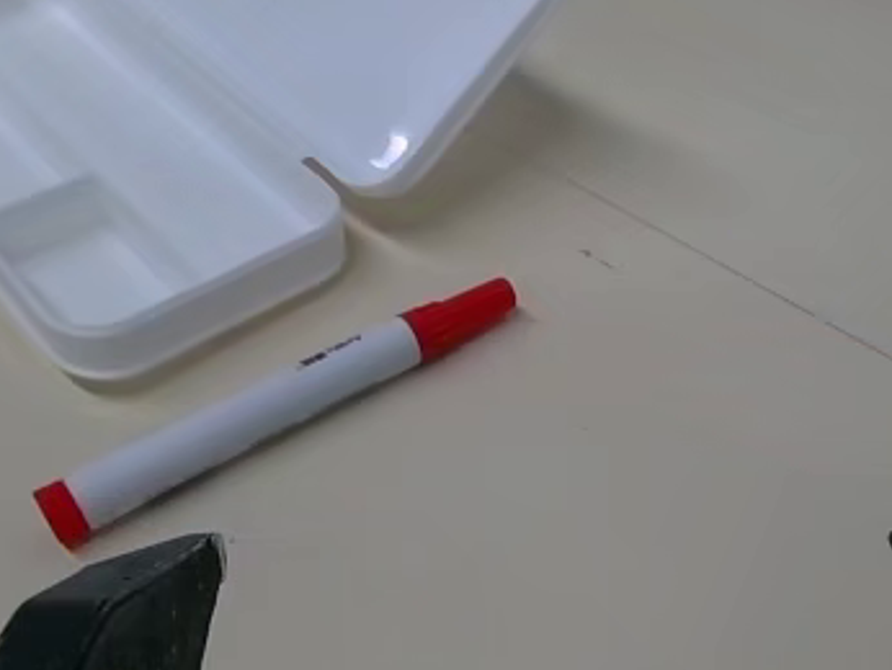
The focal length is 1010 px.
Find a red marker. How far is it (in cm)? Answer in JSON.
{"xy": [271, 413], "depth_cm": 25.3}
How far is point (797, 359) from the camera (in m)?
0.284
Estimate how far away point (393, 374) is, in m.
0.268
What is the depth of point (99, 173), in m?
0.303
